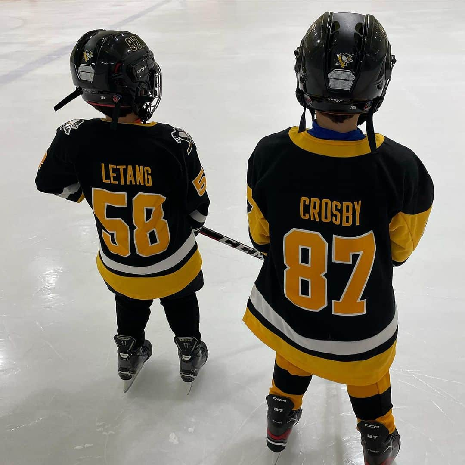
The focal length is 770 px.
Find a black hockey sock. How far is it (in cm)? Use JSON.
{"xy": [132, 317], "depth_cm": 234.5}
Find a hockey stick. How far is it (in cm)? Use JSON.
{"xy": [231, 243], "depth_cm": 245.6}
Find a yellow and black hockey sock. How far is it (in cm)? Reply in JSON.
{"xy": [373, 402], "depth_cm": 199.5}
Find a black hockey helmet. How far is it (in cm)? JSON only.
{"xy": [344, 67], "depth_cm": 168.2}
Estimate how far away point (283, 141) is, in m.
1.775
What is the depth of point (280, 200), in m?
1.799
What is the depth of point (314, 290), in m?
1.853
